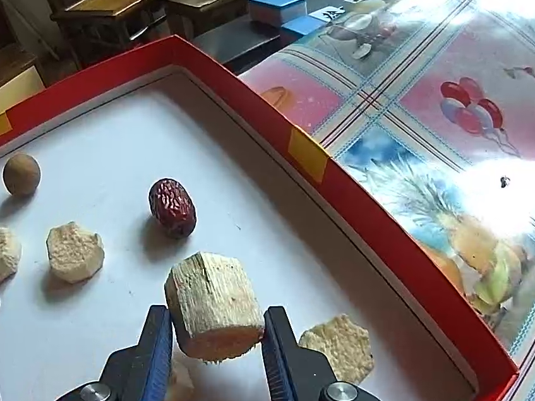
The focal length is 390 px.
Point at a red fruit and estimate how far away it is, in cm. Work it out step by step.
Location: (170, 203)
Opposite edges: (155, 182), (189, 234)
Apparent span = sqrt((189 - 155)**2 + (234 - 182)**2) = 62 px
Physical span ~ 2.7 cm
Depth = focal length * physical span / apparent span = 390 * 2.7 / 62 = 17.0 cm
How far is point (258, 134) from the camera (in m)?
0.197
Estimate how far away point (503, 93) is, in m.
0.190
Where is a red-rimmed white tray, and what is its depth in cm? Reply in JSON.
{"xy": [160, 109], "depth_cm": 22.9}
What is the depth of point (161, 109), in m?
0.229
